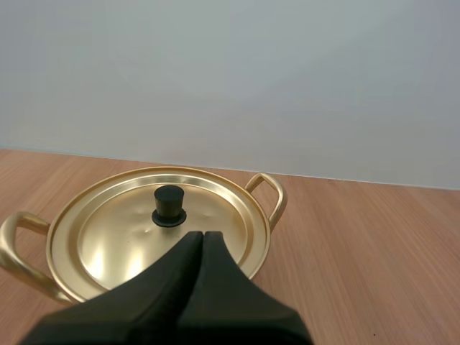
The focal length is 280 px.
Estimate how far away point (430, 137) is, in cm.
43.0
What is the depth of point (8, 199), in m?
0.33
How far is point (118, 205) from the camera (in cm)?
23.8
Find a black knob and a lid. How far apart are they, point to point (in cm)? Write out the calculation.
Black knob: at (169, 215), depth ≈ 21.2 cm
Lid: at (108, 235), depth ≈ 20.8 cm
Offset across the image ≈ 4.8 cm
Depth offset = 21.2 - 20.8 = 0.4 cm
Distance = sqrt(offset across the image^2 + depth offset^2) = sqrt(4.8^2 + 0.4^2) = 4.8 cm
